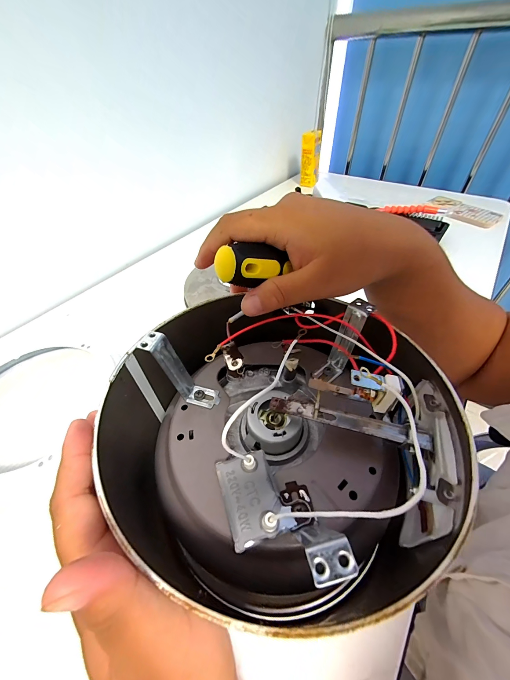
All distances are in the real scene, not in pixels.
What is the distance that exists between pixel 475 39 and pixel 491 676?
3.669 feet

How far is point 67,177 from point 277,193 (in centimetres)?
73.5

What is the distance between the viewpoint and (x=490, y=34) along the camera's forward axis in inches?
25.66

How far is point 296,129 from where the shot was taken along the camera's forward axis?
97.3 centimetres

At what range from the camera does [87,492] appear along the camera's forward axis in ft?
0.425

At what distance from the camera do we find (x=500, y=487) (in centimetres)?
22.7

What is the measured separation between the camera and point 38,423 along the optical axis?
1.046 ft

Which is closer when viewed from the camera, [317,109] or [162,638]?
[162,638]

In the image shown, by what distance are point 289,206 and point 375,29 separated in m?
1.028

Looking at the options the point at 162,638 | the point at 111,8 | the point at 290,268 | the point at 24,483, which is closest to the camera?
the point at 162,638

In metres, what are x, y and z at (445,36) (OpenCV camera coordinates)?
(0.507, -0.808, 0.722)

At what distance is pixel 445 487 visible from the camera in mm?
139

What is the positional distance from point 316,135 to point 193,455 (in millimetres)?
899

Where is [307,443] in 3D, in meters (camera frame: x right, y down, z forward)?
(0.038, 0.076, 0.198)

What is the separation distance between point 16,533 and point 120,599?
0.803 ft

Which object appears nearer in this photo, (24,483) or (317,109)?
(24,483)

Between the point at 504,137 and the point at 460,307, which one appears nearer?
the point at 460,307

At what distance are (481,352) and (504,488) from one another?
0.373ft

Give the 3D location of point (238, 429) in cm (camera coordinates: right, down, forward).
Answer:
(-1.2, 6.9, 21.0)

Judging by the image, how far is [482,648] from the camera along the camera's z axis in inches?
6.77

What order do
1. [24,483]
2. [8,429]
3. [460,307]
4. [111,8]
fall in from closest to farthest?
[460,307], [24,483], [8,429], [111,8]

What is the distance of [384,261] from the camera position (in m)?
0.170

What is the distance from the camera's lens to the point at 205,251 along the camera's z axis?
0.603 feet
